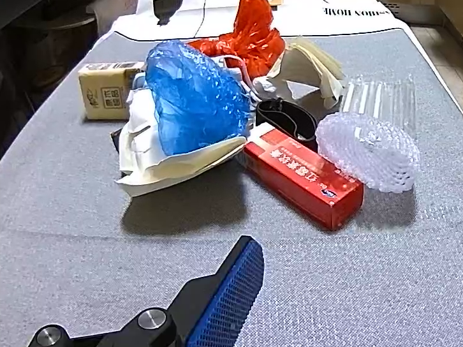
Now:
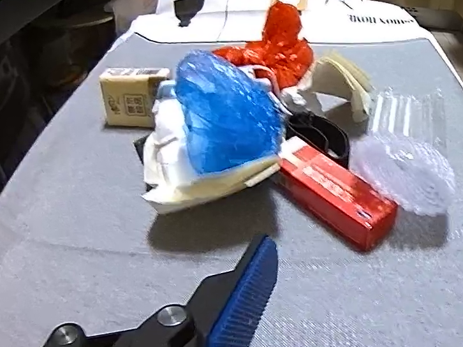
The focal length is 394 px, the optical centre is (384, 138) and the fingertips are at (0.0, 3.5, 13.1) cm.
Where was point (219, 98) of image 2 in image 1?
[187, 83]
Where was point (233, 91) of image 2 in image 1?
[200, 76]
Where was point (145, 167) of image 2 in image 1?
[120, 156]
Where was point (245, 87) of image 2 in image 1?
[213, 73]
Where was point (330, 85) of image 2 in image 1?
[300, 72]
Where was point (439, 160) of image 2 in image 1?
[407, 142]
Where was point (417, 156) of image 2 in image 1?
[386, 139]
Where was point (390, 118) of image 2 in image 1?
[360, 104]
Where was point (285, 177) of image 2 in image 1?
[252, 160]
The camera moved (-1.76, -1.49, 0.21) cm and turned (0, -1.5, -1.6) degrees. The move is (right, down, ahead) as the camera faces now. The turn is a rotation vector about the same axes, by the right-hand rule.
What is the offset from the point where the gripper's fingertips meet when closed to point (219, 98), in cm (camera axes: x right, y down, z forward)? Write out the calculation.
In image 1: (187, 83)
Lens distortion: too large to triangulate
Depth ≈ 24.7 cm
Right of the camera ≈ -11.1 cm
Down from the camera ≈ -2.6 cm
From the fingertips = (right, down, depth) - fingertips = (-11.1, -2.6, 24.7) - (0.0, 3.5, 13.1) = (-11.1, -6.1, 11.6) cm
Between the fingers? no
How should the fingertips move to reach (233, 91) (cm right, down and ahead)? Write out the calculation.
In image 1: (200, 76)
Lens distortion: too large to triangulate
Depth ≈ 25.3 cm
Right of the camera ≈ -10.3 cm
Down from the camera ≈ -3.2 cm
From the fingertips = (right, down, depth) - fingertips = (-10.3, -3.2, 25.3) - (0.0, 3.5, 13.1) = (-10.3, -6.7, 12.2) cm
Between the fingers? no
